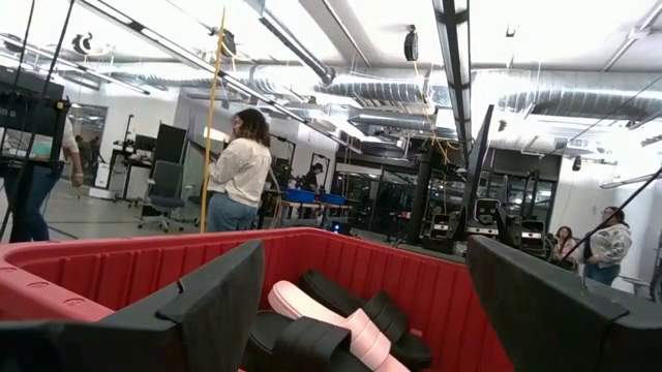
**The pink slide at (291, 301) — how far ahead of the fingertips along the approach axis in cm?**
31.1 cm.

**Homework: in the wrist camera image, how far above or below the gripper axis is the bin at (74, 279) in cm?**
Down by 11.2 cm.

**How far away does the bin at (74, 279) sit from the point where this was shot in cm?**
28.1 cm.

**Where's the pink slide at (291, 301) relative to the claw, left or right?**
Left.

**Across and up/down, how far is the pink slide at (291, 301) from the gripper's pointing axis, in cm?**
Left by 7.4 cm, then down by 26.8 cm.

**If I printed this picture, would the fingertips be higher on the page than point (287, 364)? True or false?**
True.

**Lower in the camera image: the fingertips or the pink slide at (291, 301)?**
The pink slide at (291, 301).

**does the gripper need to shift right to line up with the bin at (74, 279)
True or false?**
False.

